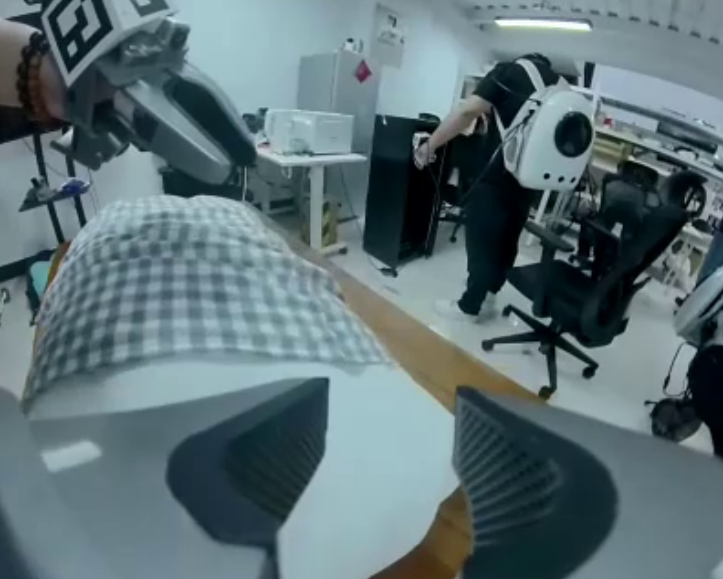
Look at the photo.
Estimate depth: the point at x=610, y=315. Tell me briefly. Answer: I'd estimate 0.85 m.
Is the point at x=336, y=221 further away from the camera than the point at x=506, y=316? Answer: Yes
How far does the point at x=168, y=126 lie from the point of view of this shot? Tell me briefly. Answer: It's 0.15 m away.
Depth to the point at x=371, y=17, please. Tell me briefly. Answer: 1.83 m from the camera.
How far into the scene is the point at x=272, y=72, counting from the camera? Tell me briefly. Answer: 1.74 m.
Depth to the point at x=428, y=260, please. Tell me briefly. Answer: Its depth is about 2.02 m.
